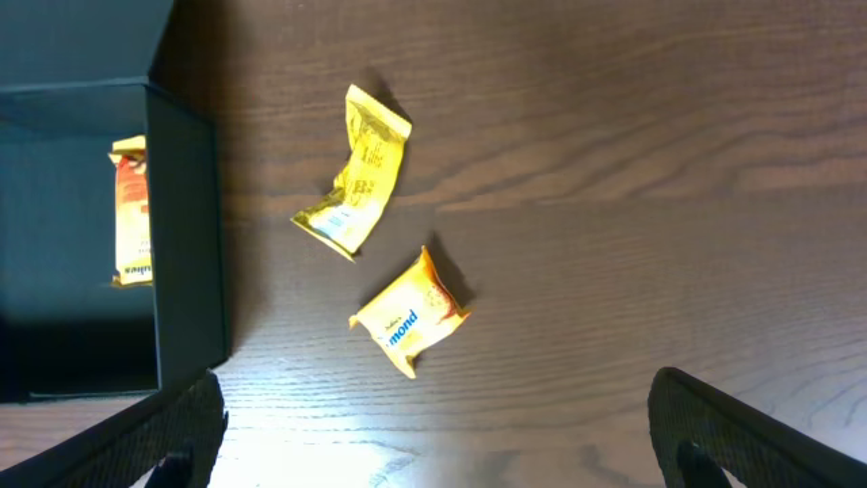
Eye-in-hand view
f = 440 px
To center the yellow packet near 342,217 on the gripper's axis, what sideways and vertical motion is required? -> left 60 millimetres and down 36 millimetres
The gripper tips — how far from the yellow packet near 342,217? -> 214 millimetres
